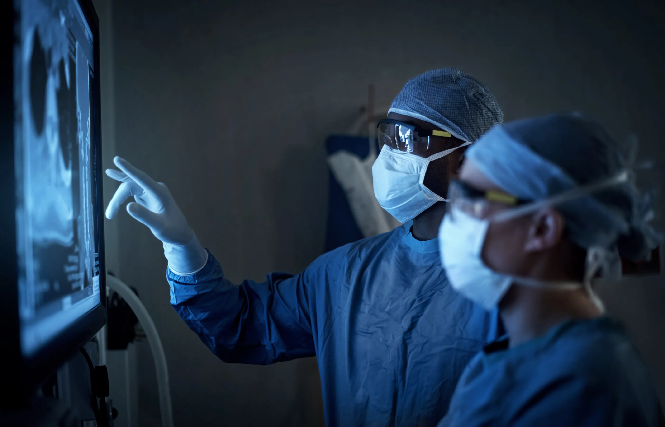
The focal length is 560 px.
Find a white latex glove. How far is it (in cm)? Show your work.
Position in the image: (157, 216)
Edge pixels: (113, 159), (201, 268)
Size in the image = √((201 − 113)² + (268 − 159)²) = 140 px
Real size ≈ 21.7 cm
Distance = focal length × real size / size in the image = 560 × 21.7 / 140 = 86.8 cm
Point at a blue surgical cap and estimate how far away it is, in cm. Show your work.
Position in the image: (450, 103)
Edge pixels: (400, 92), (502, 116)
Size in the image = √((502 − 400)² + (116 − 92)²) = 105 px
Real size ≈ 17.8 cm
Distance = focal length × real size / size in the image = 560 × 17.8 / 105 = 94.9 cm
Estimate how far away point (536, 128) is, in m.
0.647
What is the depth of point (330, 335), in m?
0.952
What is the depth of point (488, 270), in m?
0.652
